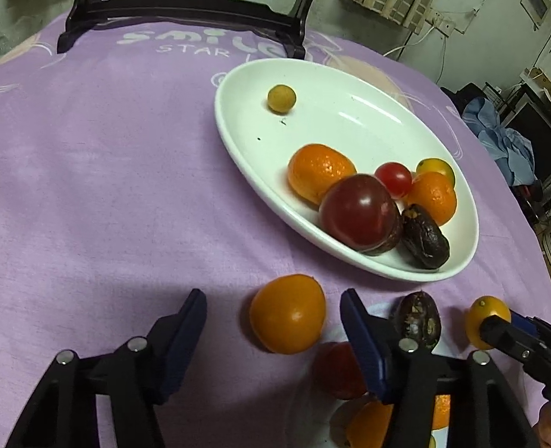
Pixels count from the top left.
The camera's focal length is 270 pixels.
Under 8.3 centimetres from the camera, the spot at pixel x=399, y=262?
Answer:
no
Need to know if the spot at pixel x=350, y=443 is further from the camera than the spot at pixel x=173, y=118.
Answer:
no
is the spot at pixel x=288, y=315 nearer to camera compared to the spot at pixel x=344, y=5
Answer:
yes
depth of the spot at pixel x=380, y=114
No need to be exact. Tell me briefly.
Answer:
Looks like 28 centimetres.
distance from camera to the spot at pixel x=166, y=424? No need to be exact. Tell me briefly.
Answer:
I'd say 9 centimetres.
